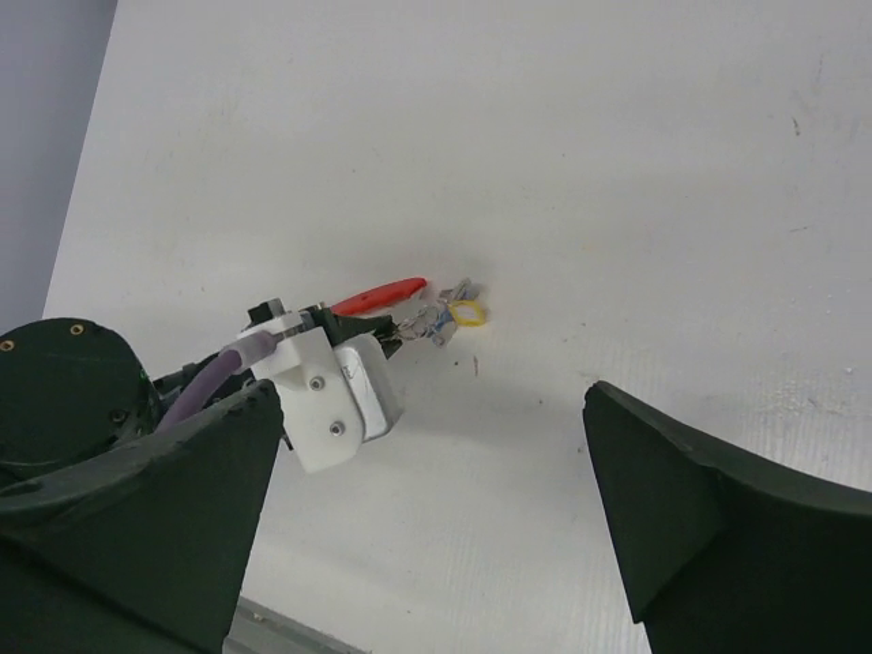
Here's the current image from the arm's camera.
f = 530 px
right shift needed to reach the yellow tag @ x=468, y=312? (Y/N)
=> Y
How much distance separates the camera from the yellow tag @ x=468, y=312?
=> ~16.1 inches
